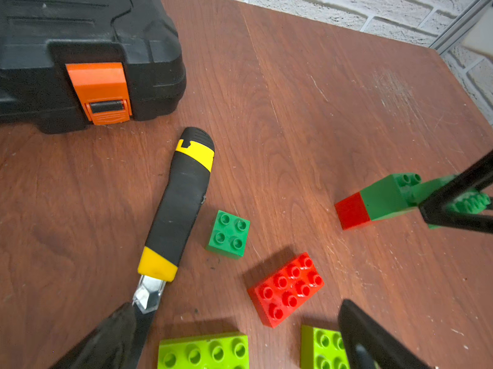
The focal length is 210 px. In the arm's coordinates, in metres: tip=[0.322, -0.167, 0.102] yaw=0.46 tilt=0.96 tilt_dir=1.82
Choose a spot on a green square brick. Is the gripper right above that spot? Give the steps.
Green square brick: at (228, 232)
Spot straight below the gripper: (207, 303)
Error right in the image ≈ 0.011 m
Error up in the image ≈ 0.052 m
Image right, in the arm's axes = (cos(yaw), sin(yaw)) = (cos(0.46), sin(0.46)) = (0.896, 0.444)
Image up, in the arm's axes = (-sin(yaw), cos(yaw)) = (-0.444, 0.896)
Move = error right × image right + error up × image up = 0.011 × (0.896, 0.444) + 0.052 × (-0.444, 0.896) = (-0.013, 0.051) m
Goal = tip + move = (0.322, -0.167) + (-0.013, 0.051) = (0.309, -0.116) m
Distance to move = √((-0.013)² + 0.051²) = 0.053 m
Lined up (within 0.02 m)? 0.053 ≥ 0.02, so no
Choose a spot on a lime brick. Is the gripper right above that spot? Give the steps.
Lime brick: at (204, 351)
Spot straight below the gripper: (207, 303)
Error right in the image ≈ -0.004 m
Error up in the image ≈ -0.027 m
Image right, in the arm's axes = (cos(yaw), sin(yaw)) = (cos(0.46), sin(0.46)) = (0.896, 0.444)
Image up, in the arm's axes = (-sin(yaw), cos(yaw)) = (-0.444, 0.896)
Move = error right × image right + error up × image up = -0.004 × (0.896, 0.444) + (-0.027) × (-0.444, 0.896) = (0.008, -0.026) m
Goal = tip + move = (0.322, -0.167) + (0.008, -0.026) = (0.330, -0.193) m
Distance to move = √(0.008² + (-0.026)²) = 0.027 m
Lined up (within 0.02 m)? 0.027 ≥ 0.02, so no
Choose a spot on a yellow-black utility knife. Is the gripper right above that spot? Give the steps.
Yellow-black utility knife: at (177, 205)
Spot straight below the gripper: (207, 303)
Error right in the image ≈ -0.034 m
Error up in the image ≈ 0.071 m
Image right, in the arm's axes = (cos(yaw), sin(yaw)) = (cos(0.46), sin(0.46)) = (0.896, 0.444)
Image up, in the arm's axes = (-sin(yaw), cos(yaw)) = (-0.444, 0.896)
Move = error right × image right + error up × image up = -0.034 × (0.896, 0.444) + 0.071 × (-0.444, 0.896) = (-0.062, 0.049) m
Goal = tip + move = (0.322, -0.167) + (-0.062, 0.049) = (0.260, -0.118) m
Distance to move = √((-0.062)² + 0.049²) = 0.079 m
Lined up (within 0.02 m)? 0.079 ≥ 0.02, so no
